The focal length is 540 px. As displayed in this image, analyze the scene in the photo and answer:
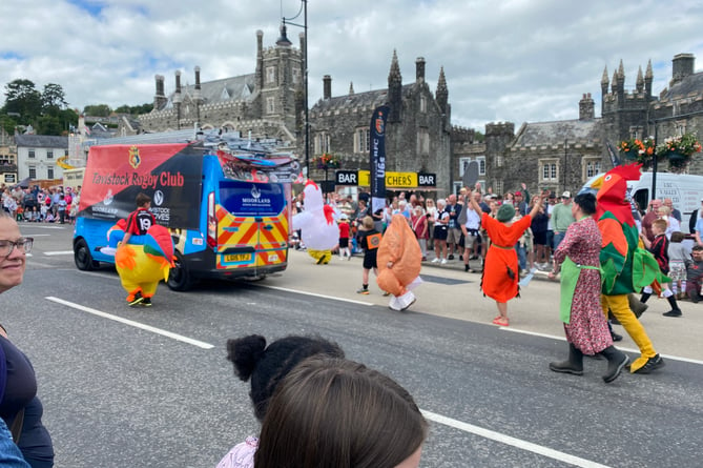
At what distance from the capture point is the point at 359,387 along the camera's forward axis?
110 cm

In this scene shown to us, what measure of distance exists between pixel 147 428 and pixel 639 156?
47.6ft

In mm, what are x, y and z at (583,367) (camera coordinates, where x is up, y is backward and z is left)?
(-1487, -5980, -2588)

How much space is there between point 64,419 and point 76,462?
0.79m

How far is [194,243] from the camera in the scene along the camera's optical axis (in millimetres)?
9641

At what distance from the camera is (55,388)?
196 inches

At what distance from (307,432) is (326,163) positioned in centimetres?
2953

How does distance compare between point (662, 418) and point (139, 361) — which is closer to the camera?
point (662, 418)

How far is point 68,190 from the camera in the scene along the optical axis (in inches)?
1246

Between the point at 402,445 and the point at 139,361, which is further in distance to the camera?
the point at 139,361

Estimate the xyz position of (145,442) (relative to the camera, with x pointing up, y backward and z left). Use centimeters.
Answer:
(-154, -396, 152)

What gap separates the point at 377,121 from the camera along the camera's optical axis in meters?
17.0

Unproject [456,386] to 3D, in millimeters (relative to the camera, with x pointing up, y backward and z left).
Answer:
(-1462, -5148, -1008)

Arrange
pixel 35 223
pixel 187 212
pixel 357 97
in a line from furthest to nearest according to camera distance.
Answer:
1. pixel 357 97
2. pixel 35 223
3. pixel 187 212

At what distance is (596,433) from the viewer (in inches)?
164

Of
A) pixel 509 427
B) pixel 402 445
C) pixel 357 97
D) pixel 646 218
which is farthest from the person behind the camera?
pixel 357 97

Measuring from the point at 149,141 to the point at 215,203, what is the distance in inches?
100

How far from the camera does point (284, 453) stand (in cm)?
108

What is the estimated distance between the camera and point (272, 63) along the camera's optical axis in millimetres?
69000

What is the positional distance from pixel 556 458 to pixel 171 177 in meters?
8.17

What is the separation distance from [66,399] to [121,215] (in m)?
6.76

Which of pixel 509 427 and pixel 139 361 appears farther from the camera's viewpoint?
pixel 139 361

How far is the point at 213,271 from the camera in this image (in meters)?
9.52
